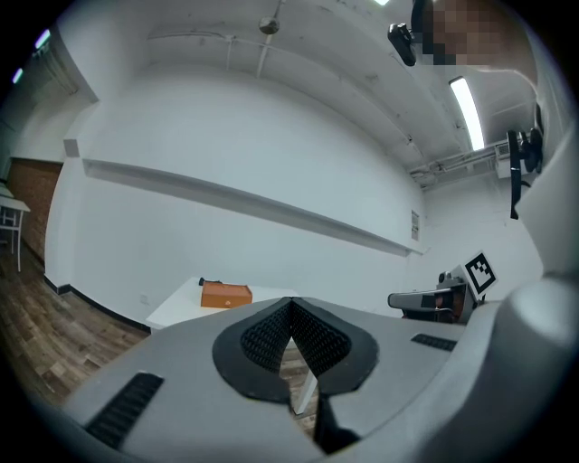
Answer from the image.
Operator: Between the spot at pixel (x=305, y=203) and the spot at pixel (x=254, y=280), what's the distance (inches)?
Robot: 33.6
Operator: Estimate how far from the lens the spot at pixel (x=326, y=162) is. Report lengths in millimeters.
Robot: 1331
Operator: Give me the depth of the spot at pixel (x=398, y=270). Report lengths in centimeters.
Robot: 192.0
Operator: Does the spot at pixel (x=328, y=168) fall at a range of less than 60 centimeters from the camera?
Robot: no
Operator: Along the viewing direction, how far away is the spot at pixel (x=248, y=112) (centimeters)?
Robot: 108.1
